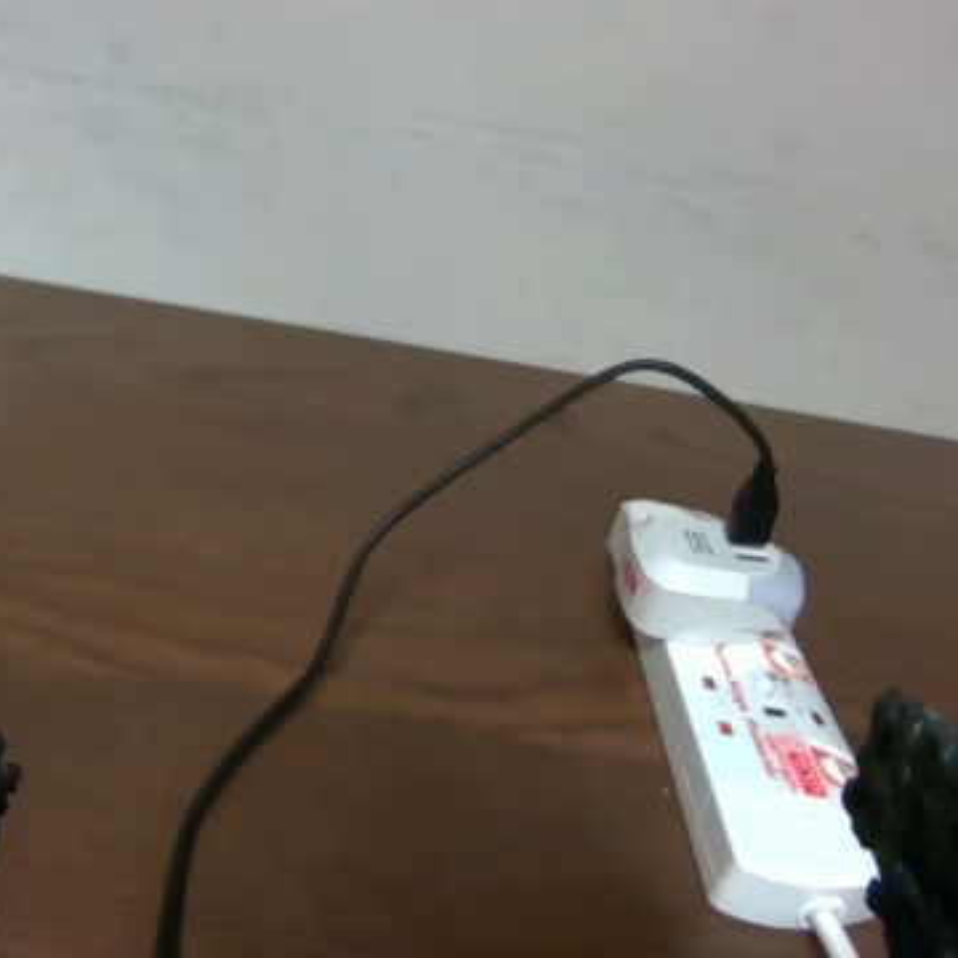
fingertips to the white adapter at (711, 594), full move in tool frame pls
11.8 cm right, 11.1 cm down, 21.5 cm forward.
